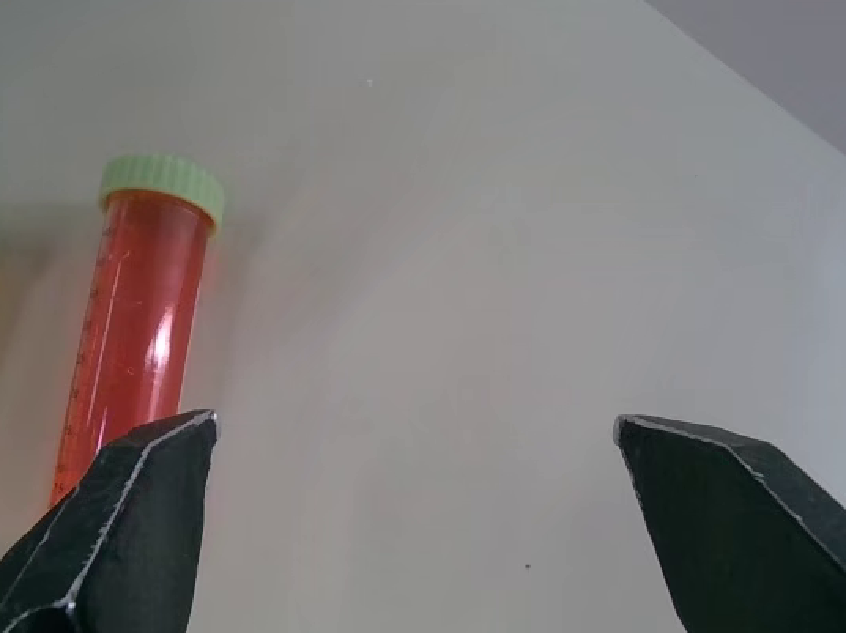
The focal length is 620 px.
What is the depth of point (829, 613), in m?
0.060
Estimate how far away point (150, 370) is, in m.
0.162
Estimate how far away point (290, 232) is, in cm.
20.8
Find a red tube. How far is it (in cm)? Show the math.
Location: (144, 296)
Edge pixels: (80, 343), (184, 363)
Size in pixels = sqrt((184 - 80)^2 + (363 - 343)^2) = 106 px
Real size ≈ 2.7 cm
Depth = focal length * real size / size in pixels = 620 * 2.7 / 106 = 15.8 cm
